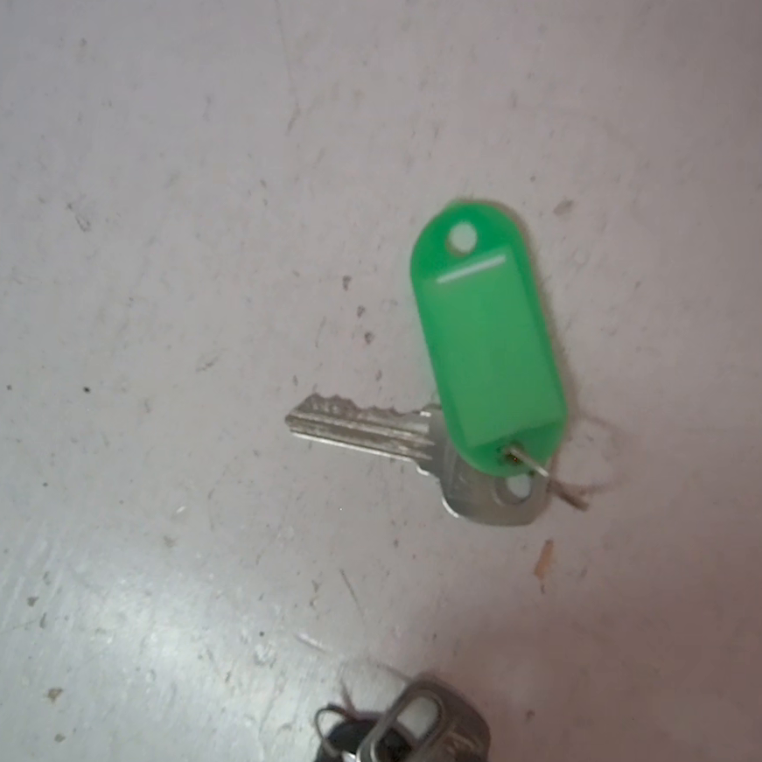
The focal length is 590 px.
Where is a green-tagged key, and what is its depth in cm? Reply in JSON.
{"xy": [471, 272], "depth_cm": 11.3}
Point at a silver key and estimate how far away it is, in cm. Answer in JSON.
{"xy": [408, 436], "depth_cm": 12.1}
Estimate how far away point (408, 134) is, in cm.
12.0
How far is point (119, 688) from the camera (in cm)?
13.5
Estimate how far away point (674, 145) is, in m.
0.110
